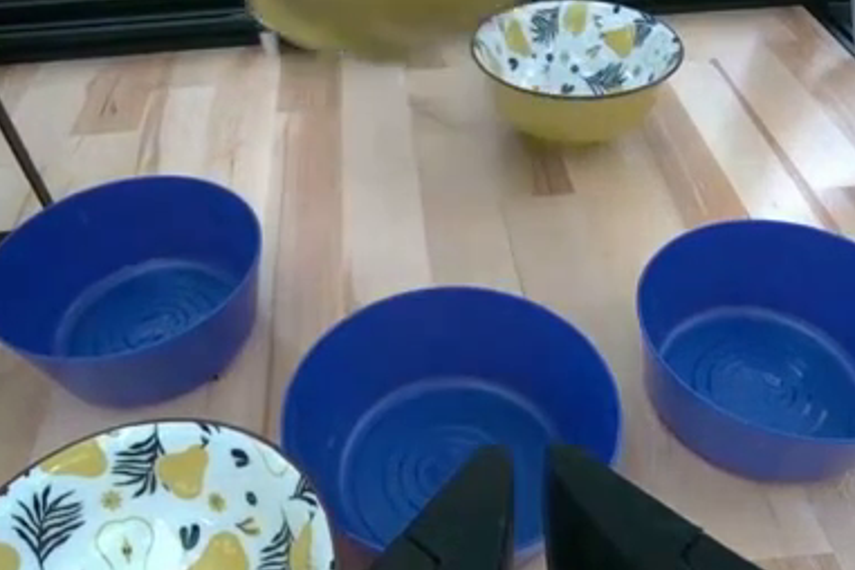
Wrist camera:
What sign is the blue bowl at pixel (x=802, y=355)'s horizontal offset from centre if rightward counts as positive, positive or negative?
positive
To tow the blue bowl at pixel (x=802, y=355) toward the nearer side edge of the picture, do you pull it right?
yes
